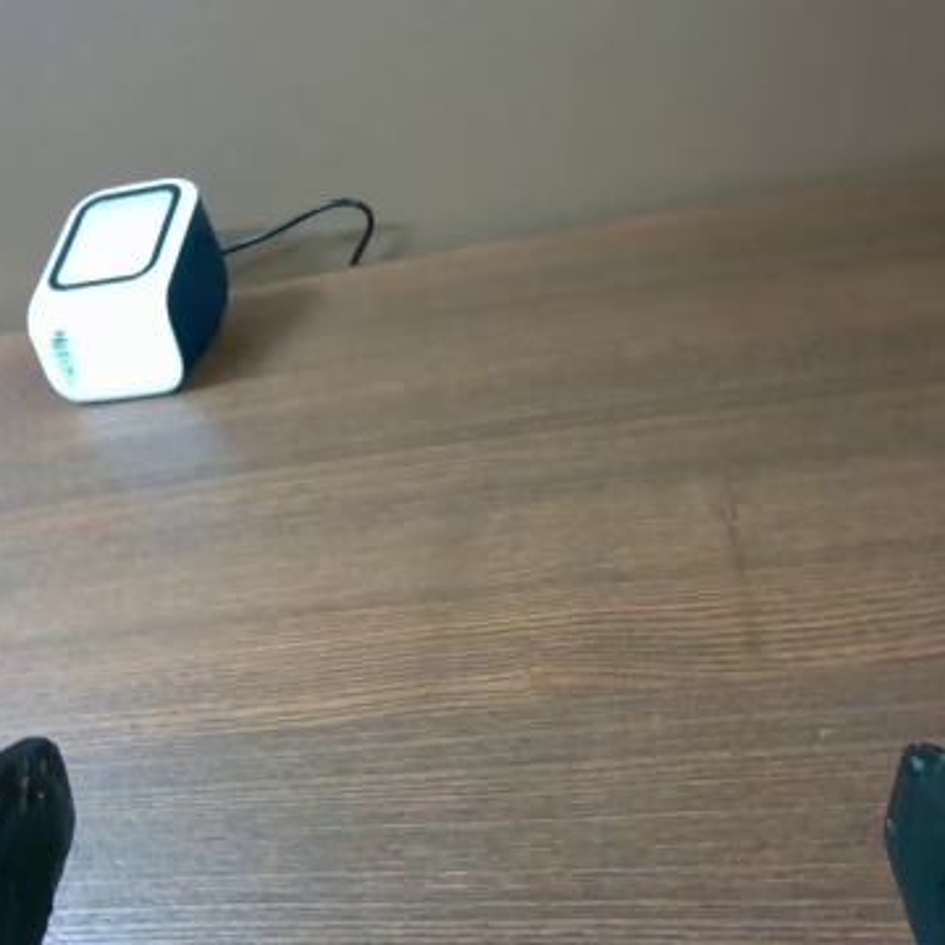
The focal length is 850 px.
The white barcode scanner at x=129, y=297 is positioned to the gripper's left.
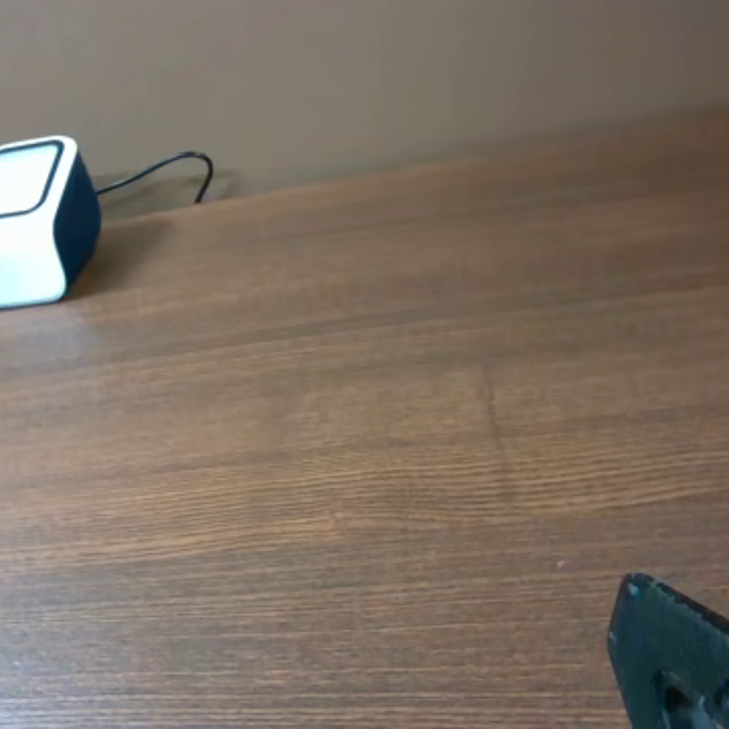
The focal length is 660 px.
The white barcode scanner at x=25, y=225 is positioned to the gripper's left.
